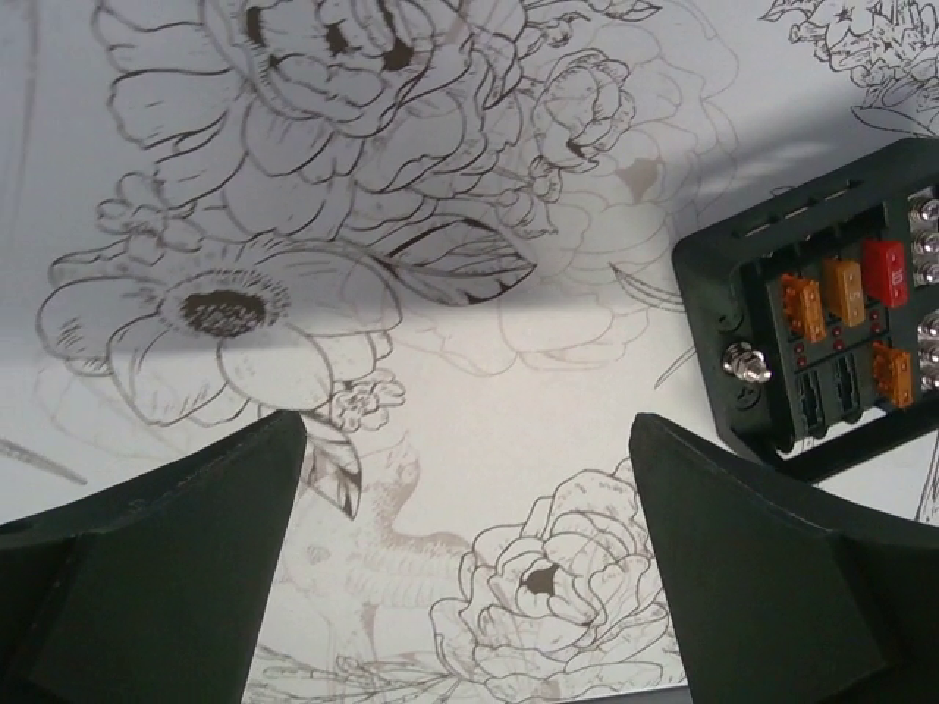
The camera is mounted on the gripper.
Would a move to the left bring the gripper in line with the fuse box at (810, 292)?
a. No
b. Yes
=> a. No
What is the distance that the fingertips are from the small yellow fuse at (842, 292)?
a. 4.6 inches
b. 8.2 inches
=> a. 4.6 inches
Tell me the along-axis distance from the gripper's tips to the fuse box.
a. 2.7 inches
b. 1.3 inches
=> b. 1.3 inches
